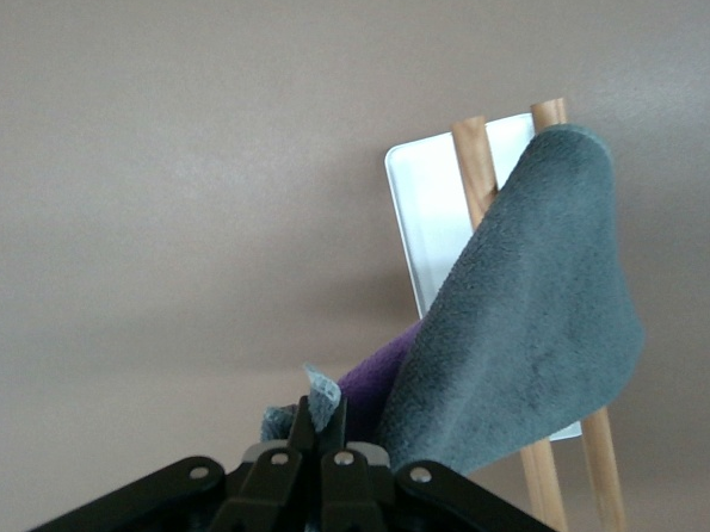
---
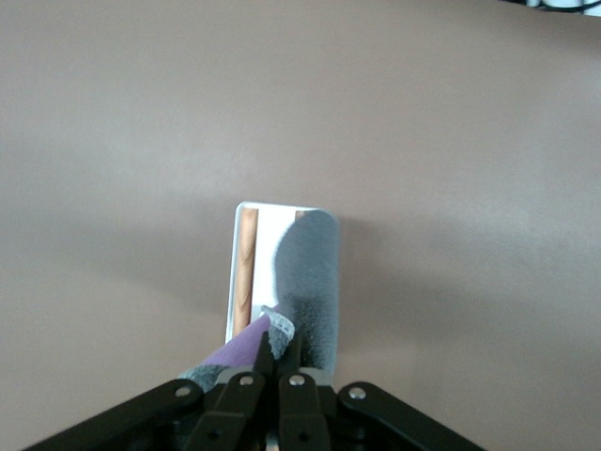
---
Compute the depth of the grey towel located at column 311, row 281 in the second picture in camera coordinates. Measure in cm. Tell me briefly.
Somewhere near 21.2 centimeters.
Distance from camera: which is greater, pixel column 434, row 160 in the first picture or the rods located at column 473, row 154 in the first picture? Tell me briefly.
Pixel column 434, row 160 in the first picture is further away.
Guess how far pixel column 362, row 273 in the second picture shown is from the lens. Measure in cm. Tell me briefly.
That's 41.6 centimeters.
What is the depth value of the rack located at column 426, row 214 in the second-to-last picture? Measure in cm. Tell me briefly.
Maybe 31.7 centimeters.
